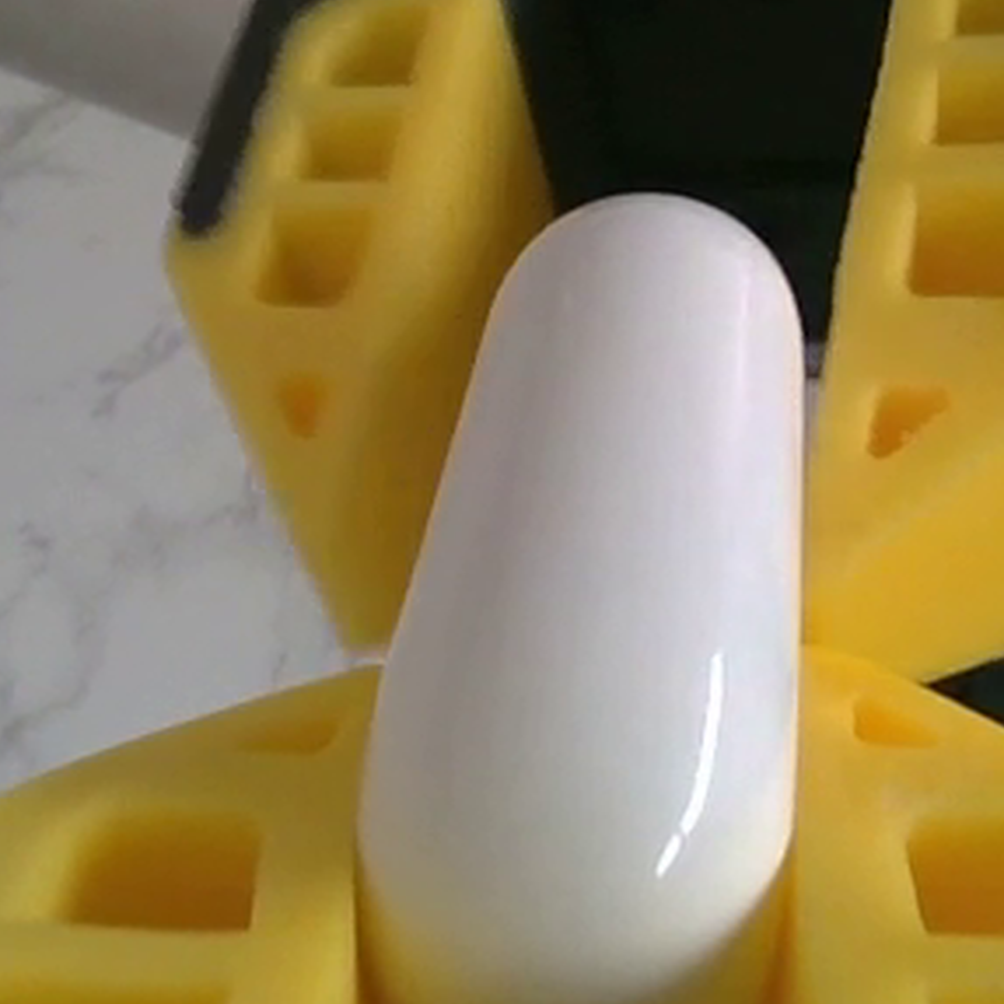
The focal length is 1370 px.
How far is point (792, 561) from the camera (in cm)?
7.5
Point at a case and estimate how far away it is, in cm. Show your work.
Pixel: (592, 603)
Endpoints: (397, 625), (799, 702)
Apparent size = sqrt((799 - 397)^2 + (702 - 625)^2) = 409 px
Real size ≈ 2.0 cm
Distance = focal length * real size / apparent size = 1370 * 2.0 / 409 = 6.7 cm
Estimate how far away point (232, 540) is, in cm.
54.0
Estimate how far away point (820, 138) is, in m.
0.16
